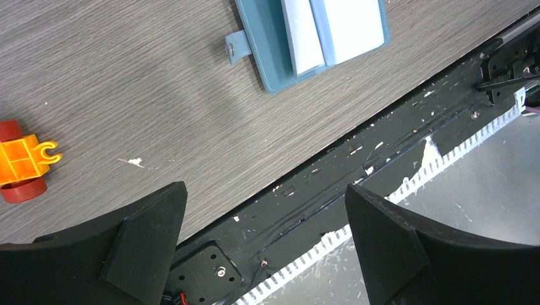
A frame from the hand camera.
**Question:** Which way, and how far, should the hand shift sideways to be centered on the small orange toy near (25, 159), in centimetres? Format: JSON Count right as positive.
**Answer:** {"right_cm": -18.6}

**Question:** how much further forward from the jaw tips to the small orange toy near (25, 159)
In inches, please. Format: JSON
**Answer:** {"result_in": 2.0}

